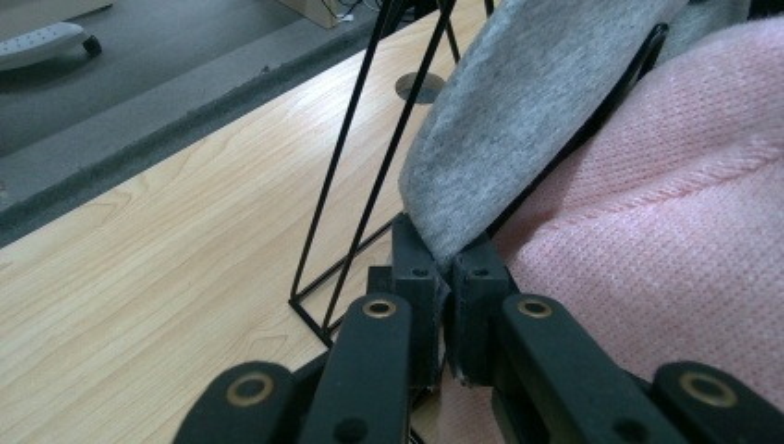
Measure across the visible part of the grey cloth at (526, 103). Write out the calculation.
True span ≈ 3.1 cm
Edge pixels: (467, 53), (569, 139)
Span in pixels = √((569 - 467)² + (139 - 53)²) = 133 px
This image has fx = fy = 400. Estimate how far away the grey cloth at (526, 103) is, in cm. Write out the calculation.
Distance from the camera = focal length × true span / span in pixels = 400 × 3.1 / 133 = 9.3 cm
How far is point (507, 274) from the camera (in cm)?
8.2
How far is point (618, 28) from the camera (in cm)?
8.7
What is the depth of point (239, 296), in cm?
25.2
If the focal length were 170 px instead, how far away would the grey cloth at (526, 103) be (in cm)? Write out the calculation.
Distance from the camera = focal length × true span / span in pixels = 170 × 3.1 / 133 = 4.0 cm
